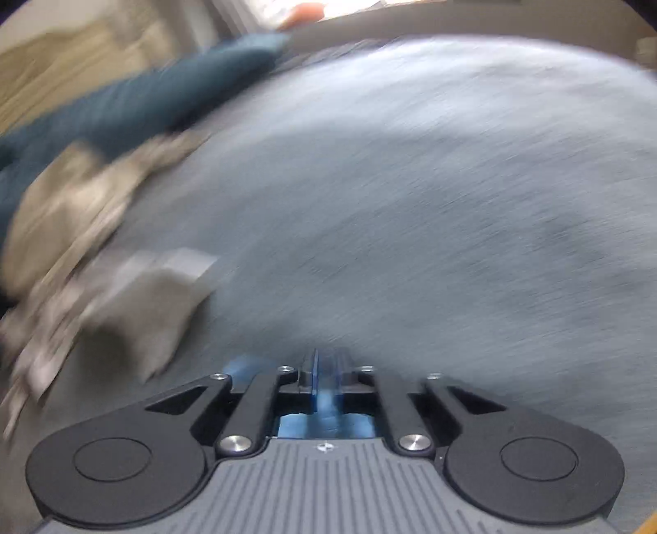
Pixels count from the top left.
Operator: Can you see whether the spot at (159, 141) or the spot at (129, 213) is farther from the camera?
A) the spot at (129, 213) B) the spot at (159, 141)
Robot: B
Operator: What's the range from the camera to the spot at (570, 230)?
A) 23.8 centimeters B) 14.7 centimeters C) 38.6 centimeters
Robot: B
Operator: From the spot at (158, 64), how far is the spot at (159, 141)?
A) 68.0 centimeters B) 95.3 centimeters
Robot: B
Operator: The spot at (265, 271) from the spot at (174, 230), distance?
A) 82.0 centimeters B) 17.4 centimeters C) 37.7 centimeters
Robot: B
